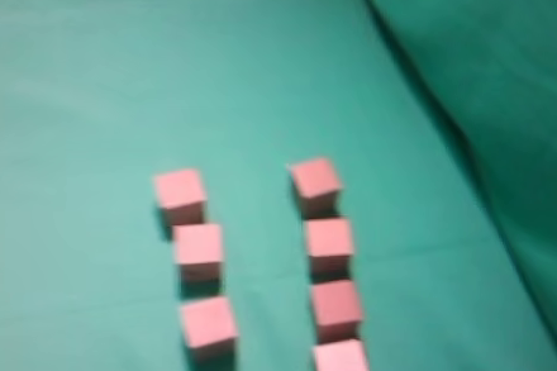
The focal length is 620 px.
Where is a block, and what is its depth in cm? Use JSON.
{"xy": [336, 300], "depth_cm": 41.5}
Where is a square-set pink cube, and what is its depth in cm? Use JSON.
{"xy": [181, 193], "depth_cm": 44.5}
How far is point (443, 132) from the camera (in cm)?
53.0
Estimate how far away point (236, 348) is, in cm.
41.9
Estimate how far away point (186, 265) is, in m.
0.422
